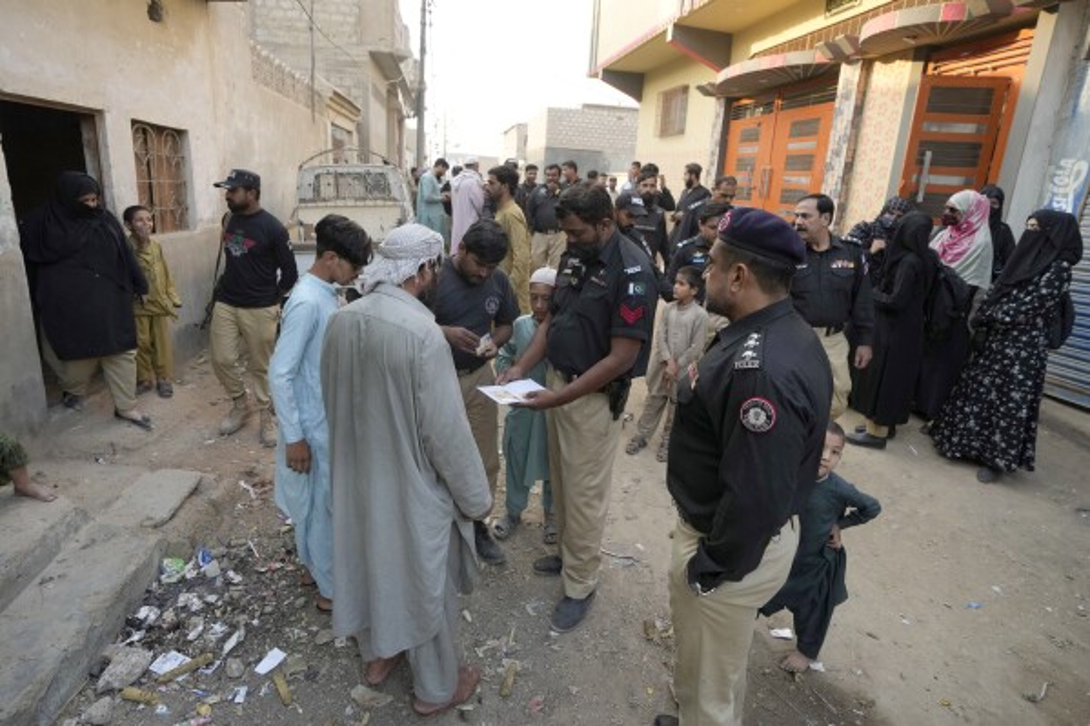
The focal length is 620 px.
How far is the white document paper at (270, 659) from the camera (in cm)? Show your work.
Edges: (257, 674), (282, 650)
True size: about 15.0 cm
Apparent size = sqrt((282 - 257)^2 + (674 - 650)^2) = 35 px
Distance from the camera = focal length * true size / apparent size = 620 * 15.0 / 35 = 265.7 cm
